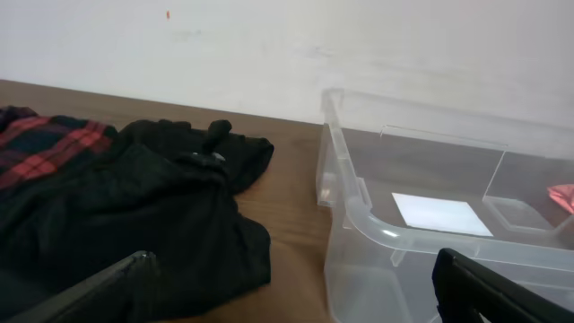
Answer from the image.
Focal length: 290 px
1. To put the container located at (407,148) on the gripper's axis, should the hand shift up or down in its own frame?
Down
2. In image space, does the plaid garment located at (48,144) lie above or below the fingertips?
Above
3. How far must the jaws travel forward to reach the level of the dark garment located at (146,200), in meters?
0.153 meters
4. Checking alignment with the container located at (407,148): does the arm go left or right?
Right
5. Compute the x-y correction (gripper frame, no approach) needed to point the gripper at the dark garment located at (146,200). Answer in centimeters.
13.1 centimeters left / 7.7 centimeters down
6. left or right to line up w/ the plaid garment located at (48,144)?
Left
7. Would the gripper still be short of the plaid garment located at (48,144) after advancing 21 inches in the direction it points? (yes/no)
No
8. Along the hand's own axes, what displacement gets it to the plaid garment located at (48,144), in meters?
0.287 meters left / 0.060 meters down / 0.248 meters forward
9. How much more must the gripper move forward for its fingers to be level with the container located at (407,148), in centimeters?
32.4 centimeters
